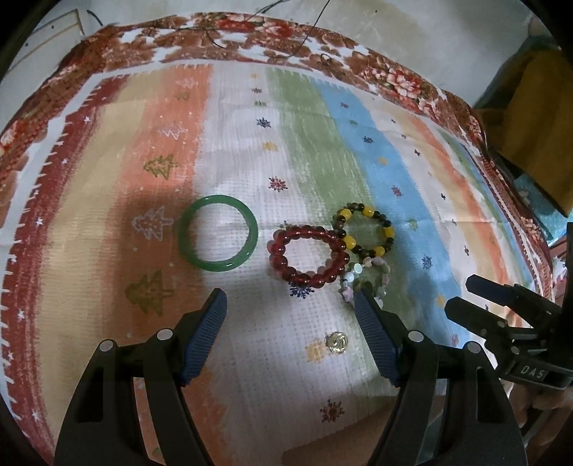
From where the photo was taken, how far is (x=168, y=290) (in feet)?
0.504

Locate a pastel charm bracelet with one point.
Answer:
[362, 280]

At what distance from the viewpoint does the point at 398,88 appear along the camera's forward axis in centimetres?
62.6

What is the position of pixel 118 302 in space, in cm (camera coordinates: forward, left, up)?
(13.2, 13.9, -5.3)

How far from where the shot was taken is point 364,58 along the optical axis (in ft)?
1.921

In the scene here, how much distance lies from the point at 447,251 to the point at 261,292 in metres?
0.293

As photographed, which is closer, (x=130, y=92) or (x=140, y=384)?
(x=140, y=384)

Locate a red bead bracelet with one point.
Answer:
[308,254]

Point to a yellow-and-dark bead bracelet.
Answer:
(365,230)

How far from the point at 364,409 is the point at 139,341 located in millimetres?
202

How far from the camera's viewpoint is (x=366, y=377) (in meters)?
0.166

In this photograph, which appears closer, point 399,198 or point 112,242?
point 112,242

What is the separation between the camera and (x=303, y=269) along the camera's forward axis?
0.651 feet

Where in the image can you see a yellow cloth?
[529, 121]

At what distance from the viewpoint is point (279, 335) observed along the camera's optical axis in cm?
16.5

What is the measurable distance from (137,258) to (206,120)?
20.5cm

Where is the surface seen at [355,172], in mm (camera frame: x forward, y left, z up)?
(294, -92, 92)

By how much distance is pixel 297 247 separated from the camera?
0.208 meters

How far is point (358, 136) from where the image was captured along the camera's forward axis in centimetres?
35.0

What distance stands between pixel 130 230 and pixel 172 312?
0.086 meters

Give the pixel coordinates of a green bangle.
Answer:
(217,238)
